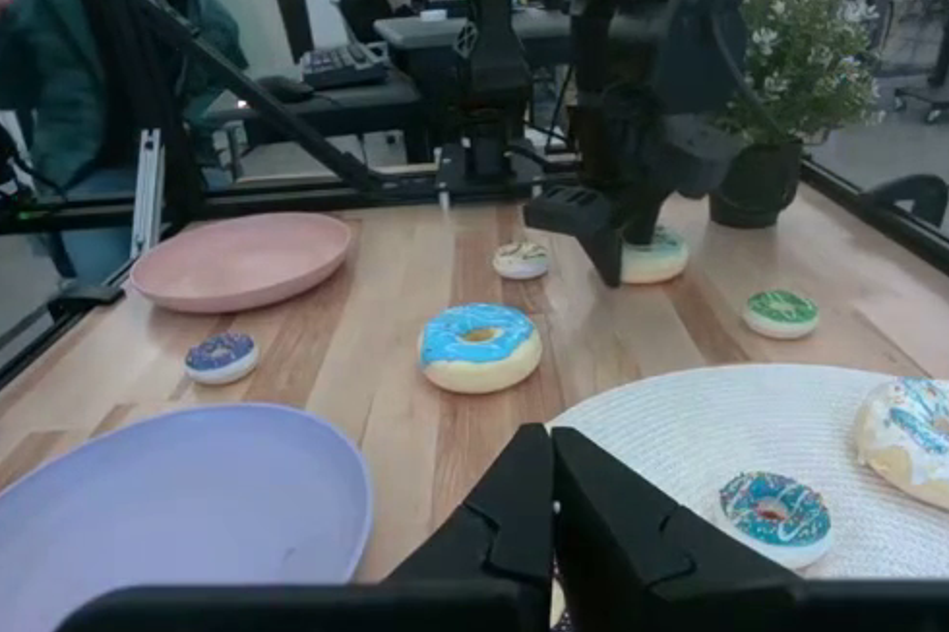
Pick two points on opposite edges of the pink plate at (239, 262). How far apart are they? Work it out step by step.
Real span ≈ 19.2 cm
Edges: (132, 282), (348, 246)
Apparent span = √((348 - 132)² + (282 - 246)²) = 219 px
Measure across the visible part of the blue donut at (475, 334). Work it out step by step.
Real span ≈ 7.3 cm
Edges: (423, 335), (533, 329)
Apparent span = √((533 - 423)² + (335 - 329)²) = 110 px
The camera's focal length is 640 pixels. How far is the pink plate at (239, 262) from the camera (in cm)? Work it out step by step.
Depth = focal length × real span / apparent span = 640 × 19.2 / 219 = 56.1 cm
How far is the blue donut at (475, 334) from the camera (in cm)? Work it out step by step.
Depth = focal length × real span / apparent span = 640 × 7.3 / 110 = 42.5 cm
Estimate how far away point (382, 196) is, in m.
0.743
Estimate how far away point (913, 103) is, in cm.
409.2
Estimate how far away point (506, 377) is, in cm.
40.3
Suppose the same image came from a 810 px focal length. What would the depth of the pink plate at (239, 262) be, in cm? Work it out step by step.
Depth = focal length × real span / apparent span = 810 × 19.2 / 219 = 71.0 cm
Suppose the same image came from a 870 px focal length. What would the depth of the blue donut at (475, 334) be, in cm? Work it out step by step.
Depth = focal length × real span / apparent span = 870 × 7.3 / 110 = 57.7 cm
